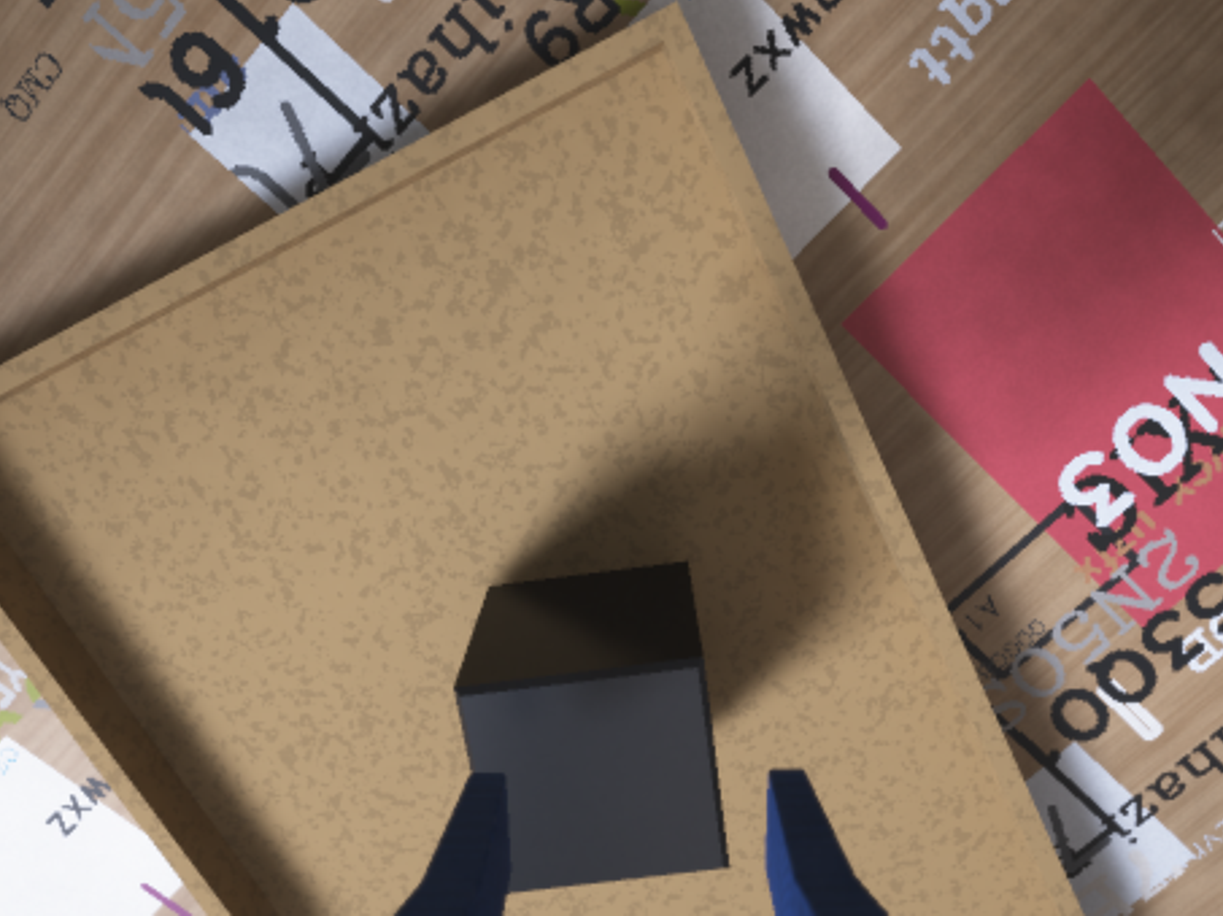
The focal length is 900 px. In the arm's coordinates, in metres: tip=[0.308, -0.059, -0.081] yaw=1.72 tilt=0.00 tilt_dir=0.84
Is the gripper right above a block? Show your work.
Block: pixel (595, 725)
Where the gripper would land: (636, 740)
Offset right in the image ≈ -0.006 m
Offset up in the image ≈ 0.003 m
Image right, in the arm's axes = (cos(yaw), sin(yaw)) = (cos(1.72), sin(1.72)) = (-0.149, 0.989)
Image up, in the arm's axes = (-sin(yaw), cos(yaw)) = (-0.989, -0.149)
Move = offset right × image right + offset up × image up = -0.006 × (-0.149, 0.989) + 0.003 × (-0.989, -0.149) = (-0.002, -0.006) m
New position = tip + move = (0.308, -0.059) + (-0.002, -0.006) = (0.306, -0.065) m
Length of the move = √((-0.002)² + (-0.006)²) = 0.006 m
Lined up (within 0.02 m)? 0.006 < 0.02, so yes
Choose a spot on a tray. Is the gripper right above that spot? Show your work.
Tray: pixel (444, 452)
Where the gripper would land: (636, 740)
Offset right in the image ≈ -0.032 m
Offset up in the image ≈ 0.032 m
Image right, in the arm's axes = (cos(yaw), sin(yaw)) = (cos(1.72), sin(1.72)) = (-0.149, 0.989)
Image up, in the arm's axes = (-sin(yaw), cos(yaw)) = (-0.989, -0.149)
Move = offset right × image right + offset up × image up = -0.032 × (-0.149, 0.989) + 0.032 × (-0.989, -0.149) = (-0.027, -0.036) m
New position = tip + move = (0.308, -0.059) + (-0.027, -0.036) = (0.281, -0.095) m
Length of the move = √((-0.027)² + (-0.036)²) = 0.045 m
Lined up (within 0.02 m)? 0.045 ≥ 0.02, so no
